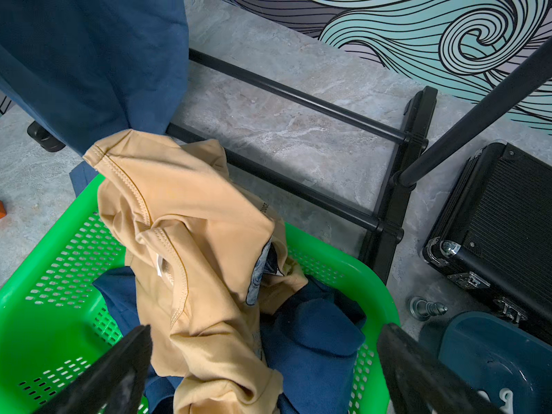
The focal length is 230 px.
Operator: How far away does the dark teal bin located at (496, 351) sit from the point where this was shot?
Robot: approx. 31.4 centimetres
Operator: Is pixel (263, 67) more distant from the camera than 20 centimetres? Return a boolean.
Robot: true
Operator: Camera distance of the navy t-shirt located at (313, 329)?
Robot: approx. 20.1 centimetres
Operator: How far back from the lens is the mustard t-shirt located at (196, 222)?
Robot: approx. 19.0 centimetres
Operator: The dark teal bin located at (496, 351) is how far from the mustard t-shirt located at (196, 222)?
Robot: approx. 39.7 centimetres
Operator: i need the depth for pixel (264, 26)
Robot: approx. 52.6 centimetres
